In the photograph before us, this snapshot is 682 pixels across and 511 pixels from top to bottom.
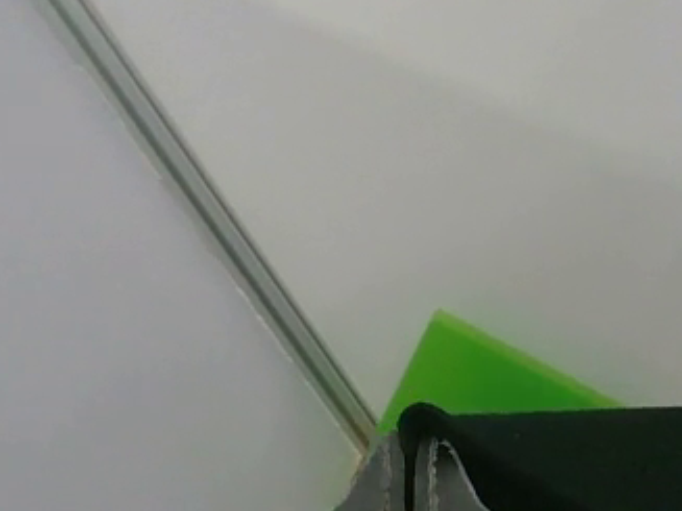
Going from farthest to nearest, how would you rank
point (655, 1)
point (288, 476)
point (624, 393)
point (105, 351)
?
point (624, 393) → point (288, 476) → point (655, 1) → point (105, 351)

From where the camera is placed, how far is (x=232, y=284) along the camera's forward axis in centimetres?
82.3

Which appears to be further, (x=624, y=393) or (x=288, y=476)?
(x=624, y=393)

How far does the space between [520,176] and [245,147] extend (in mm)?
259

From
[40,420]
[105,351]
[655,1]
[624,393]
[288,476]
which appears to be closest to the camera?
[40,420]

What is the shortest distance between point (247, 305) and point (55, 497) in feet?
1.079

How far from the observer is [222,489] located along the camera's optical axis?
655mm

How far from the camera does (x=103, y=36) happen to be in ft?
2.487

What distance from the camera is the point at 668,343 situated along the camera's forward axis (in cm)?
81.5

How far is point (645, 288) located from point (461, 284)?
184 mm

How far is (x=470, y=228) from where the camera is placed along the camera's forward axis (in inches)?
31.28

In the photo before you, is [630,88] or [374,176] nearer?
[630,88]

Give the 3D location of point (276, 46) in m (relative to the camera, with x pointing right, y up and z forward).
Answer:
(-0.055, 0.181, 0.749)

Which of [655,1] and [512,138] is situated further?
[512,138]

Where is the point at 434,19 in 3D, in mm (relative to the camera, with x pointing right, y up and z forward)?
(82, 201, 721)

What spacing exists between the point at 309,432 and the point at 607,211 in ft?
1.193

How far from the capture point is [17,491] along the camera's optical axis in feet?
1.683

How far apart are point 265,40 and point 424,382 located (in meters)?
0.341

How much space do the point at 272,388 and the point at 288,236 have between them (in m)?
0.151

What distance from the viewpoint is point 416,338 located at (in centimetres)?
85.2

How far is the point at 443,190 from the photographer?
0.782 m

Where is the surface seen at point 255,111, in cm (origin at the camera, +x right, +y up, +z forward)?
(-7.6, 12.9, 77.6)

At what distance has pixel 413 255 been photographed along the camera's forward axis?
0.814m
